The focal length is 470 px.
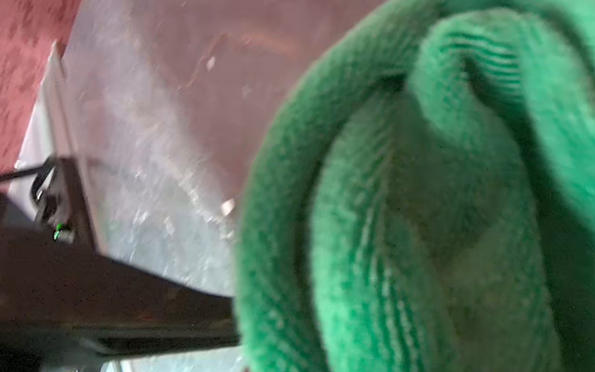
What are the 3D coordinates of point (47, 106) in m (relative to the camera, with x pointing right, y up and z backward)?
(-0.258, 0.086, -0.603)

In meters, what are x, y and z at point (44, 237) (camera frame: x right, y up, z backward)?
(-0.056, -0.010, -0.133)

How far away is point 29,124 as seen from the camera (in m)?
0.671

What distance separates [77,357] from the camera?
0.142 metres

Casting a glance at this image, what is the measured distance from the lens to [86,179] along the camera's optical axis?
0.439 meters

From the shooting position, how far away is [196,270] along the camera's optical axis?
0.257m

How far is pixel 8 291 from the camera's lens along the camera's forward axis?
12.6 centimetres

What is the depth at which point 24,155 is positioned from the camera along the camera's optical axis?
2.179 feet

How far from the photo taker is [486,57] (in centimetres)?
7.2

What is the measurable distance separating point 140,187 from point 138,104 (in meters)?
0.058

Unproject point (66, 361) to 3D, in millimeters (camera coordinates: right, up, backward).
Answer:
(-55, -41, -146)

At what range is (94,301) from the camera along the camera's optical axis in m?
0.129

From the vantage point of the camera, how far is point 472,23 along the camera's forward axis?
0.074 m
